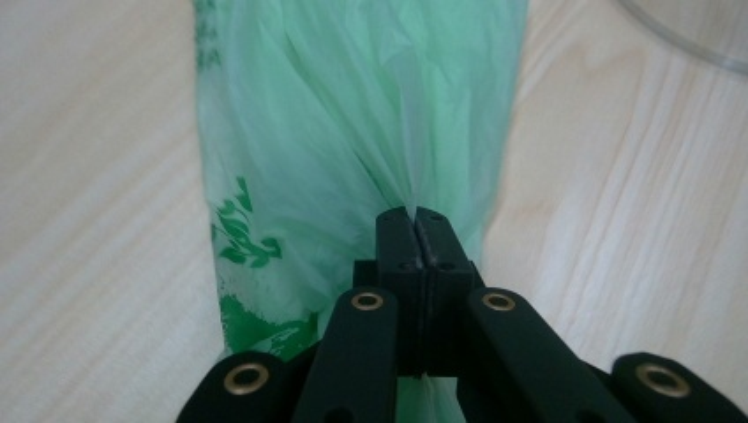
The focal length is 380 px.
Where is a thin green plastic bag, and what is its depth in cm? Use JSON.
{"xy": [353, 133], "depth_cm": 12.9}
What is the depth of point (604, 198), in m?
0.127
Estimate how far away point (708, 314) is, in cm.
11.2
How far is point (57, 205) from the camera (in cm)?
13.5
